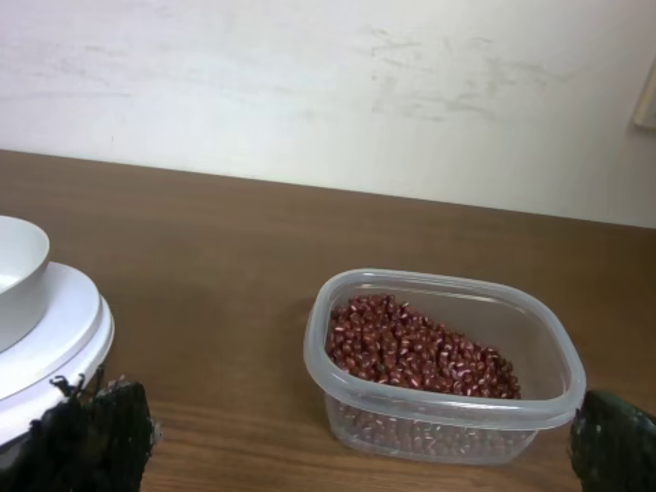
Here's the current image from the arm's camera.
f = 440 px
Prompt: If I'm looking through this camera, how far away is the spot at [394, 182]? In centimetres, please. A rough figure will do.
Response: Approximately 61 cm

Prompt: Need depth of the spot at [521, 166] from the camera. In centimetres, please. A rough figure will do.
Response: Approximately 58 cm

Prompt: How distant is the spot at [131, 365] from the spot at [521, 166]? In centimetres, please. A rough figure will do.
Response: Approximately 51 cm

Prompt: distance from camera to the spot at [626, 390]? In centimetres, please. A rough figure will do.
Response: Approximately 33 cm

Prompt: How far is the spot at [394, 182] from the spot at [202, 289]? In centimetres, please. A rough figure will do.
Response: Approximately 32 cm

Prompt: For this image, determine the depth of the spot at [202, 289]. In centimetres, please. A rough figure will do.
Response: Approximately 41 cm

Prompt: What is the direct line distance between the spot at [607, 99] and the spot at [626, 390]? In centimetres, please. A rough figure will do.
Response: Approximately 38 cm

